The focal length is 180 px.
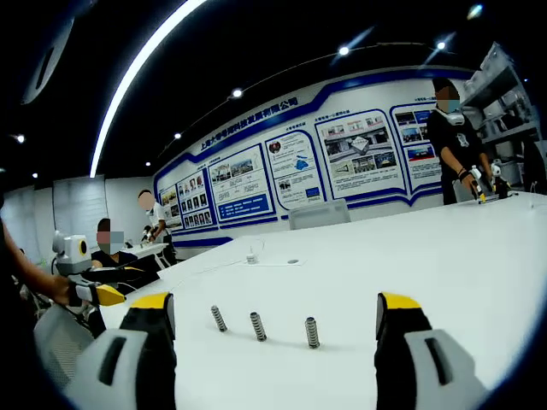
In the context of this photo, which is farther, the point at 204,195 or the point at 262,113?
the point at 204,195

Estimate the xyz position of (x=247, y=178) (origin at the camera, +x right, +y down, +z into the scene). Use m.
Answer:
(-0.448, -0.503, 2.706)

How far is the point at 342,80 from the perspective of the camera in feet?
6.04

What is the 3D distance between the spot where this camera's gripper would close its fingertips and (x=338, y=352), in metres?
0.17

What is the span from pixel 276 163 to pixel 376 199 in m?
1.42

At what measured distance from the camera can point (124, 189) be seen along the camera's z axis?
337.1 centimetres

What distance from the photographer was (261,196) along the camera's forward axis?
104.47 inches

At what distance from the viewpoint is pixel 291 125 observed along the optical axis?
7.477 ft

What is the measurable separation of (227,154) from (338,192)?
1.86 m

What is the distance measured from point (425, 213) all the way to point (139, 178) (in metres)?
5.54

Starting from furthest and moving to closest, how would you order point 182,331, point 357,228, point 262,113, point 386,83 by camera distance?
point 262,113 > point 386,83 > point 357,228 > point 182,331

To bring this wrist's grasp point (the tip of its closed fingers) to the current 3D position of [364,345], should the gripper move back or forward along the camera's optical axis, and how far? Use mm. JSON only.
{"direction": "forward", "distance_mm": 56}

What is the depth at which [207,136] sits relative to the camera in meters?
2.98

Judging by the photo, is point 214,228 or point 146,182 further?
point 146,182

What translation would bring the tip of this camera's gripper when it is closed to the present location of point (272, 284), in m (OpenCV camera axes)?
(-0.016, 0.141, 0.346)

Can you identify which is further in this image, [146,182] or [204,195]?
[146,182]

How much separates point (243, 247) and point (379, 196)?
1.75m

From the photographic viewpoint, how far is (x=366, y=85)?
1.71m

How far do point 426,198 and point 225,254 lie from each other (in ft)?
7.38

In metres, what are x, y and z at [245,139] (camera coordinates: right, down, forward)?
(-0.483, -1.126, 2.626)

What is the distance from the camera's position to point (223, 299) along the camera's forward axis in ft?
1.40

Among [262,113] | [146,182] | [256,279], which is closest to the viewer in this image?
[256,279]

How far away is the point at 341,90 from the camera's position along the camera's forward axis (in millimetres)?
1880

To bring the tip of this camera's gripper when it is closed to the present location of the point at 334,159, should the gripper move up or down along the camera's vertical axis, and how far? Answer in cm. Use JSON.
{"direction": "up", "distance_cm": 71.7}

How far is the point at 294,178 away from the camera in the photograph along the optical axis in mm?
2382

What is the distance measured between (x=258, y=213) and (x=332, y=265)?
7.409ft

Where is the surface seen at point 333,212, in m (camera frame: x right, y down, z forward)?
(0.398, 0.004, 1.215)
